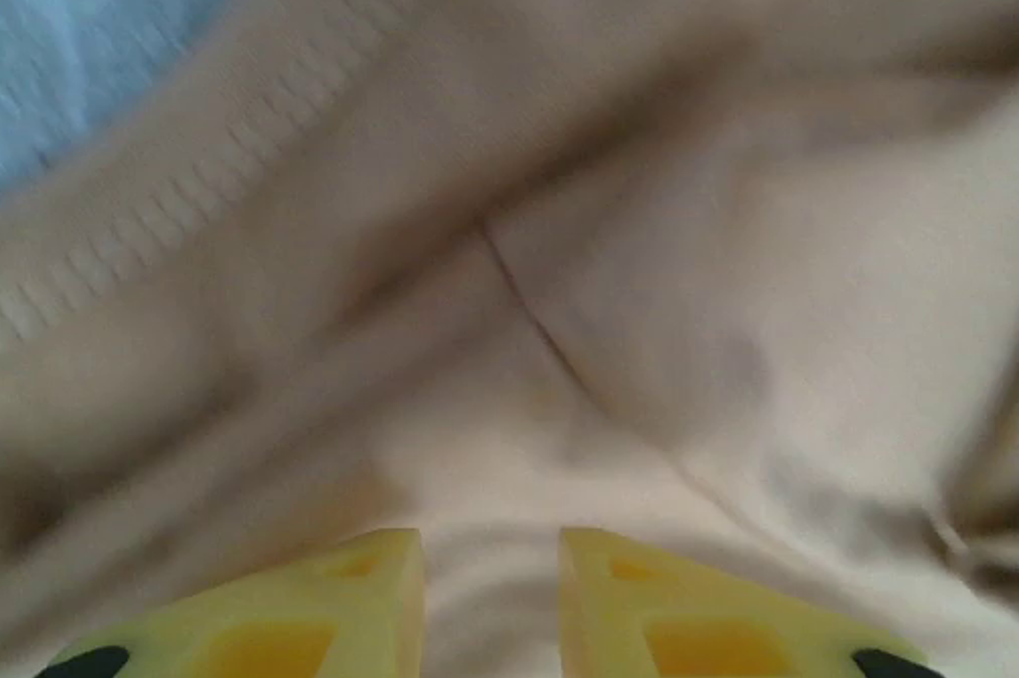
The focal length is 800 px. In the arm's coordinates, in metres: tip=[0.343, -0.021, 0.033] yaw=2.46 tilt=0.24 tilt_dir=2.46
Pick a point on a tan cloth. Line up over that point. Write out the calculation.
Tan cloth: pixel (633, 173)
Where the gripper would land: (468, 508)
Error right in the image ≈ 0.022 m
Error up in the image ≈ 0.042 m
Image right, in the arm's axes = (cos(yaw), sin(yaw)) = (cos(2.46), sin(2.46)) = (-0.777, 0.630)
Image up, in the arm's axes = (-sin(yaw), cos(yaw)) = (-0.630, -0.777)
Move = error right × image right + error up × image up = 0.022 × (-0.777, 0.630) + 0.042 × (-0.630, -0.777) = (-0.044, -0.019) m
New position = tip + move = (0.343, -0.021) + (-0.044, -0.019) = (0.299, -0.040) m
Length of the move = √((-0.044)² + (-0.019)²) = 0.048 m
Lined up before moving (within 0.02 m)? 0.048 ≥ 0.02, so no
